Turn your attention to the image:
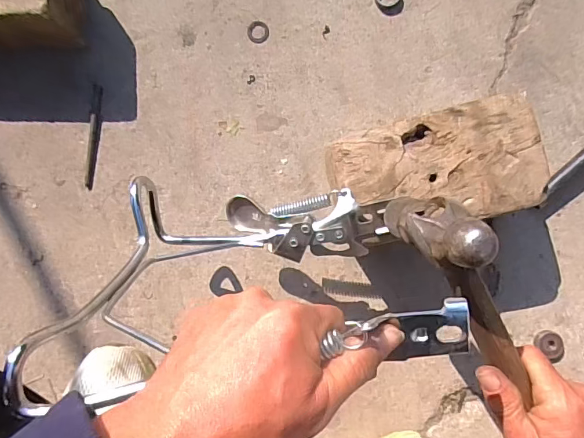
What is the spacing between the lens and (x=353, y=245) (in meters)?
0.420

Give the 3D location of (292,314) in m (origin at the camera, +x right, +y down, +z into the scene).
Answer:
(0.000, 0.048, 0.222)

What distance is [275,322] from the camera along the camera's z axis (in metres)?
0.219

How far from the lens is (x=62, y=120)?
0.532 metres

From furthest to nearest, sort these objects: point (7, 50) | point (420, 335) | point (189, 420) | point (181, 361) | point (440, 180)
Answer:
point (7, 50), point (440, 180), point (420, 335), point (181, 361), point (189, 420)

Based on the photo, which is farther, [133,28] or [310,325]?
[133,28]

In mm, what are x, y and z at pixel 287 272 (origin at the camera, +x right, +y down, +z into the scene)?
(-5, 63, 520)

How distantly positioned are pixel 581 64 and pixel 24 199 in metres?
0.668

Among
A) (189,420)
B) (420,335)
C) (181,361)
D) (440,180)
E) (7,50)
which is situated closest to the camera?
(189,420)

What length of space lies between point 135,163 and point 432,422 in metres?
0.463

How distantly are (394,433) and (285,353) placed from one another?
1.204ft

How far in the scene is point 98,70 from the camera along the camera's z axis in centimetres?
52.5

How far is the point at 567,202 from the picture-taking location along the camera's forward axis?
501mm

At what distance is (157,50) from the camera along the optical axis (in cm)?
52.7

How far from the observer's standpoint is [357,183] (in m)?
0.408

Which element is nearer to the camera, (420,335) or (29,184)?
(420,335)

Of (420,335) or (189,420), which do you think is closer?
(189,420)

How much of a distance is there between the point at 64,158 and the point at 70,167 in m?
0.014

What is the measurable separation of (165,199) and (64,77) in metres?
0.186

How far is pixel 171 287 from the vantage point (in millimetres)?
524

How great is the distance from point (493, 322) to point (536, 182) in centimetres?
15.7

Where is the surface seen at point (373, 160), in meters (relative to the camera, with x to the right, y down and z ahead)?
(0.076, -0.054, 0.407)

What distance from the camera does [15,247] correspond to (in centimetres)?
52.7
